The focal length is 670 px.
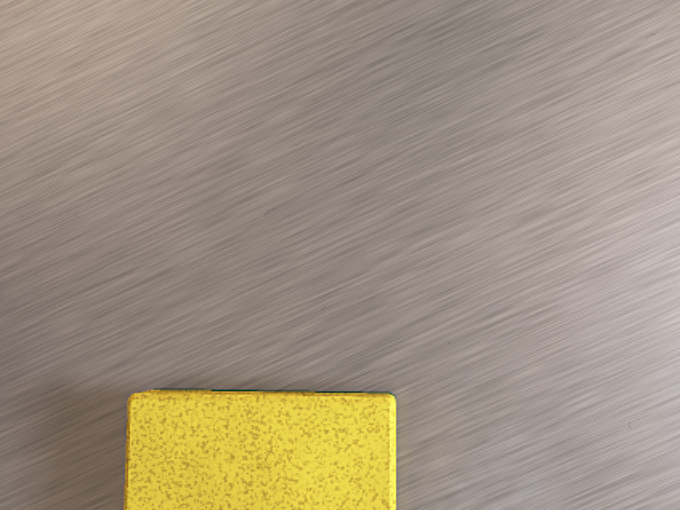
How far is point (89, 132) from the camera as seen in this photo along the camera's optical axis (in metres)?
0.270

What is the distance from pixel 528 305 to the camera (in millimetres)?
247

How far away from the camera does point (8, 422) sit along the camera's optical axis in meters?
0.258

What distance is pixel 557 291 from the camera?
24.7 cm

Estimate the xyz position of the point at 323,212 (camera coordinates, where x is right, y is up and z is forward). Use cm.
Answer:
(-0.7, 1.6, 25.8)

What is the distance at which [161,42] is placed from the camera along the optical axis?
0.894 ft

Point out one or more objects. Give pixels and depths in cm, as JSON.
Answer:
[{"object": "sponge", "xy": [262, 485], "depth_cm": 22.3}]

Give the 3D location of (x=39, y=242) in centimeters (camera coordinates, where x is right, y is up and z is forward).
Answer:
(-12.0, 0.5, 26.6)

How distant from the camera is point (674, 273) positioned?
0.800 ft

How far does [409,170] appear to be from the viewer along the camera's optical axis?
0.257 m

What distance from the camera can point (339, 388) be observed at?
0.817 feet

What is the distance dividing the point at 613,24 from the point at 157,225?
0.626 ft
